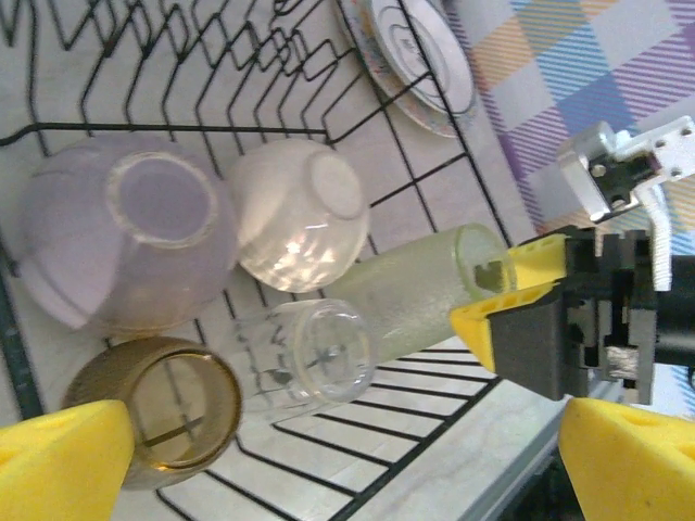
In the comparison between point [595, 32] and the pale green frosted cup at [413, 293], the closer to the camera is the pale green frosted cup at [413, 293].
